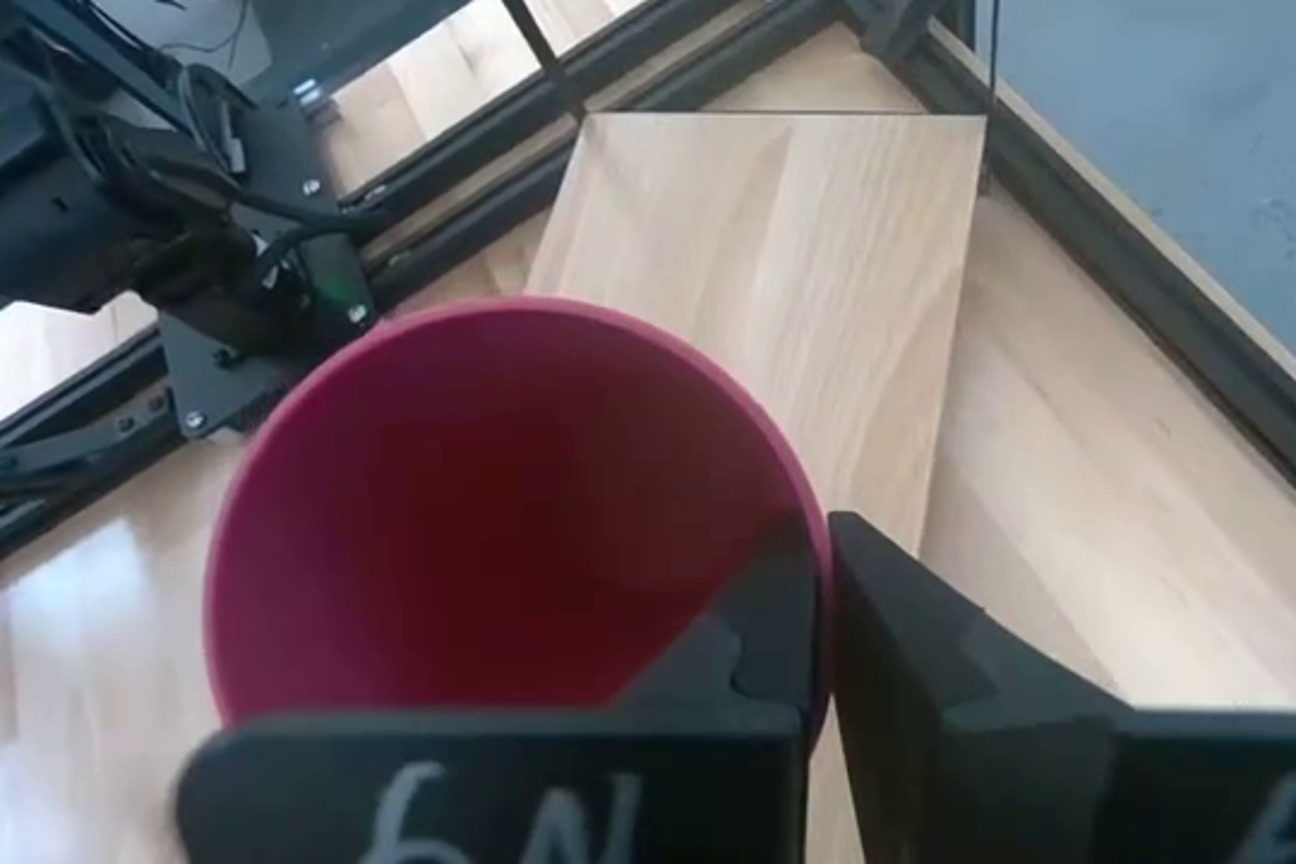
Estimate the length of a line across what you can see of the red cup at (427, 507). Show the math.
Real size ≈ 7.3 cm
Edges: (219, 518), (809, 489)
Apparent size = √((809 - 219)² + (518 - 489)²) = 591 px
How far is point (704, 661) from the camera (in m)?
0.066
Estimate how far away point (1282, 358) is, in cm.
30.0
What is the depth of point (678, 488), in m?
0.136
